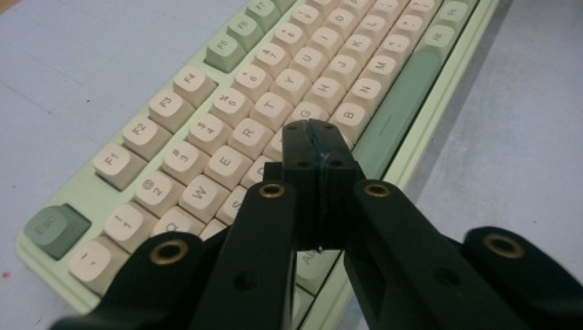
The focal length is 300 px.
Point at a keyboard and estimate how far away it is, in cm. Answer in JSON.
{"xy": [208, 138], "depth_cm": 14.5}
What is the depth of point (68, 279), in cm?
12.5
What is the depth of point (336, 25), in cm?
17.8
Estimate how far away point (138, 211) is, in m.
0.13
